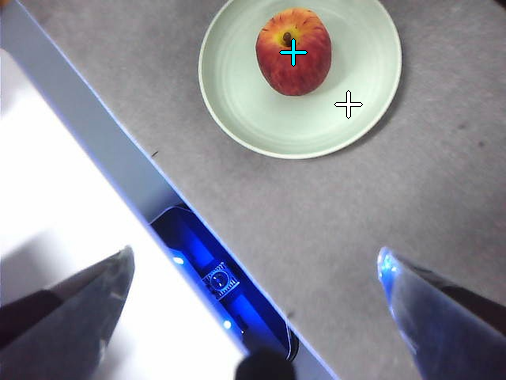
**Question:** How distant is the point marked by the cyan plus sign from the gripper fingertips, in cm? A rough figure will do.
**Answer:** 23

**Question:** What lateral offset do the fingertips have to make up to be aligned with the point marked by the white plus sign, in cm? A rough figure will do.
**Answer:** 9 right

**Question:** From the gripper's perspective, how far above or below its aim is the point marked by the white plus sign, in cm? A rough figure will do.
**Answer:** 2 up

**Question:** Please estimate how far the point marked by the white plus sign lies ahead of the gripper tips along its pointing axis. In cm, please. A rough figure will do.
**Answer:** 26

